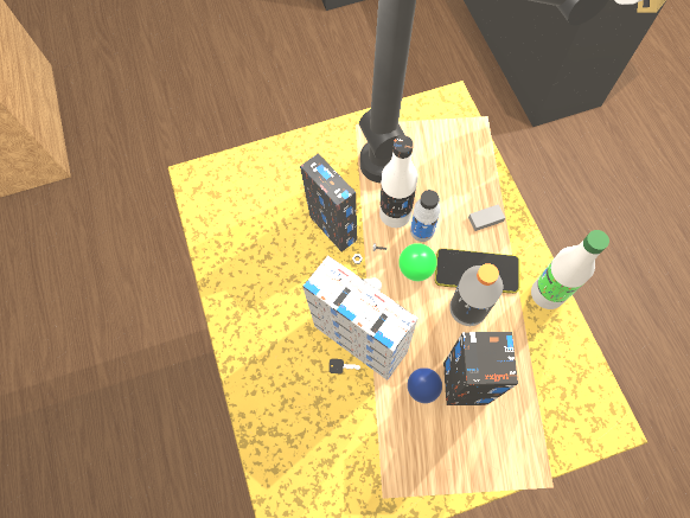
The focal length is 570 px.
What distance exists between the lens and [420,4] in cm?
227.5

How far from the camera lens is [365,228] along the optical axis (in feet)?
3.463

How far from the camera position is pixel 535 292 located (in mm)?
975

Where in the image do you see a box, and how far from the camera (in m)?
(359, 317), 0.769 m

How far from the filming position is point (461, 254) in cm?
102.0

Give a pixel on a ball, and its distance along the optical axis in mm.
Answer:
(425, 385), 886 mm

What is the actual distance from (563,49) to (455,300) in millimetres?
1147

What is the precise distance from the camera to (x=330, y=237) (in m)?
1.038

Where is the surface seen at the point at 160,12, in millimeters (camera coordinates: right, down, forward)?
(-741, -994, 2300)

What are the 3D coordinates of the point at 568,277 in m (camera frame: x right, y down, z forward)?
(0.341, 0.029, 0.856)

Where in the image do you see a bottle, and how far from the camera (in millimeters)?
(568, 270), 848 millimeters

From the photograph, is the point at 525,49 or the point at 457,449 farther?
the point at 525,49

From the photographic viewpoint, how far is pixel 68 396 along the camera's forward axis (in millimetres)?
1725

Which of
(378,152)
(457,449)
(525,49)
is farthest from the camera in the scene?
(525,49)

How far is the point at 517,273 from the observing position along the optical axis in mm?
1003

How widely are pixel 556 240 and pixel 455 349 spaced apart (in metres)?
1.190

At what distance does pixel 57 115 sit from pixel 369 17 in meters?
1.239

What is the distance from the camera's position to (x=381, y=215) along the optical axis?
3.434 feet

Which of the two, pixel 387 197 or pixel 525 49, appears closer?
pixel 387 197

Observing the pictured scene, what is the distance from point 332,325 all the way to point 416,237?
261mm
